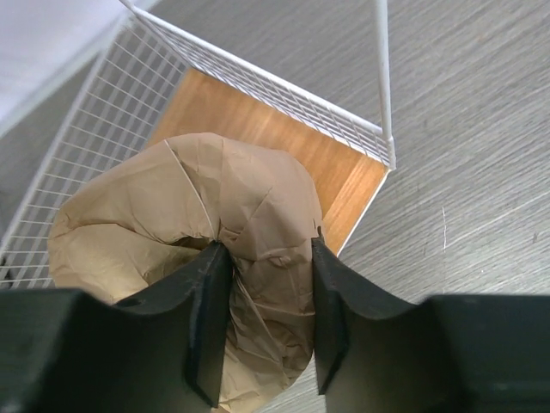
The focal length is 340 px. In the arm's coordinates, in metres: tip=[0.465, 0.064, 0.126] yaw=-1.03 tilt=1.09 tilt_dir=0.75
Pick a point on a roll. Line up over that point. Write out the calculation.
Roll: at (232, 197)
Spot straight below the gripper: (269, 246)
Error right in the image ~ -0.004 m
Error up in the image ~ 0.016 m
Image right, in the arm's axes = (cos(yaw), sin(yaw)) = (cos(-1.03), sin(-1.03)) = (0.515, -0.857)
Image up, in the arm's axes = (-sin(yaw), cos(yaw)) = (0.857, 0.515)
Move = error right * image right + error up * image up = -0.004 * (0.515, -0.857) + 0.016 * (0.857, 0.515) = (0.012, 0.012) m
New position = tip + move = (0.465, 0.064) + (0.012, 0.012) = (0.477, 0.076) m
Distance to move = sqrt(0.012**2 + 0.012**2) = 0.017 m
Lined up already (within 0.02 m)? 0.017 < 0.02, so yes
